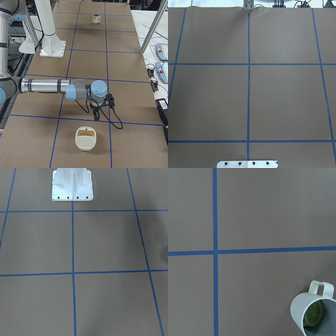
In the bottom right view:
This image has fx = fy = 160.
Give the depth of the lemon at pixel x=313, y=314 relative to the camera. [metres] -> approximately 0.344 m
Give the depth of the point at x=246, y=206 relative to the camera. [metres] -> approximately 0.392 m
Give the depth of the point at x=227, y=206 relative to the camera. [metres] -> approximately 0.392 m
